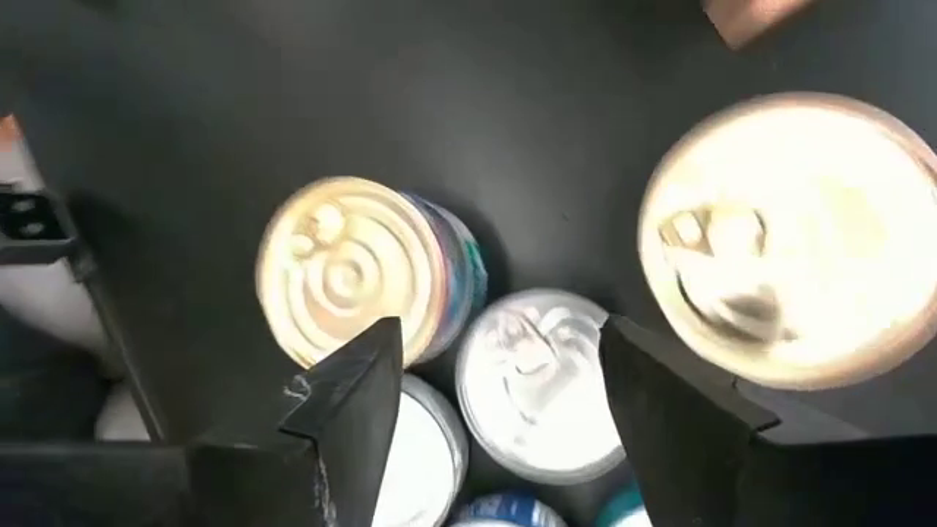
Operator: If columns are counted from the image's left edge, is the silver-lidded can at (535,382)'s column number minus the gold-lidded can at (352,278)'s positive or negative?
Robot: Positive
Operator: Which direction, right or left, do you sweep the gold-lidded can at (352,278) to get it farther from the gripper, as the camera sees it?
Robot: Left
